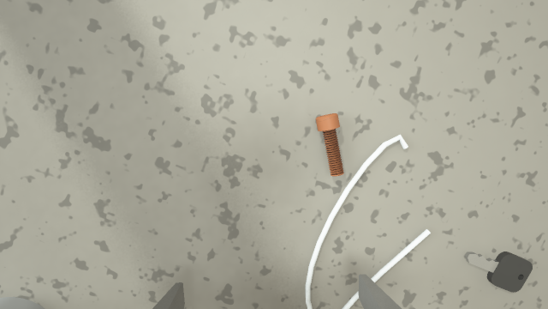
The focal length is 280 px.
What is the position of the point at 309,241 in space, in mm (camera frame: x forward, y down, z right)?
(172, 54, 22)

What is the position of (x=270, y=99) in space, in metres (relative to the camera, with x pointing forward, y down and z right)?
(0.157, -0.031, -0.002)

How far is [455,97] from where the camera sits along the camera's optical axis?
0.533 feet

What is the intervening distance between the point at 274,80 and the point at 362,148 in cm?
6.6

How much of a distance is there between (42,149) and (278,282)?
158 millimetres

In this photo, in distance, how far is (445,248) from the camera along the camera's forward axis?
0.178 meters

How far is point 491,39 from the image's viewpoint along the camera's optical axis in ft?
0.520

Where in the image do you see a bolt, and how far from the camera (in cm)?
[331,142], 15.3 cm

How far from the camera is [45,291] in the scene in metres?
0.167

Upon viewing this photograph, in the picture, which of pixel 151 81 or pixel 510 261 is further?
pixel 510 261

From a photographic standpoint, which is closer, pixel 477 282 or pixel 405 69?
pixel 405 69

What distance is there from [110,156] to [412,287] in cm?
20.4

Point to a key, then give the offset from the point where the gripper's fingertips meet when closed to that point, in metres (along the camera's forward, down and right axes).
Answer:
(503,269), offset (0.031, 0.003, 0.149)

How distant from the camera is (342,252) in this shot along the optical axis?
0.571 feet

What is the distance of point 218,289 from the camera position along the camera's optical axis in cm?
17.3

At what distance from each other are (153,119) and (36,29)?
0.074m

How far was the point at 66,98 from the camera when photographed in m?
0.150

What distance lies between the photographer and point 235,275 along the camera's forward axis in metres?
0.172
